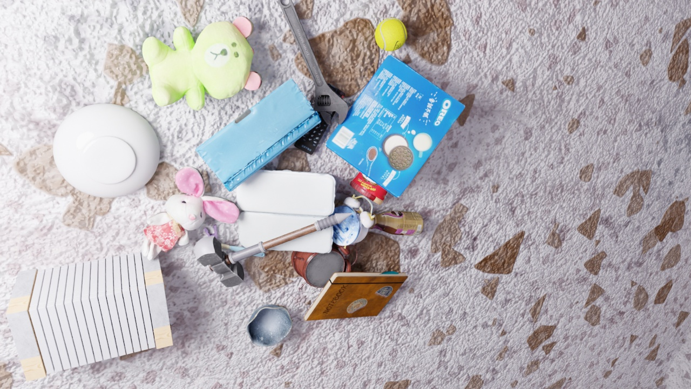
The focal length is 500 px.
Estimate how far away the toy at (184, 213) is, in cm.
97.6
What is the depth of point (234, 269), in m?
1.008
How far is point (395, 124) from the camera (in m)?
1.022
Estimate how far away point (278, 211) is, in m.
1.026
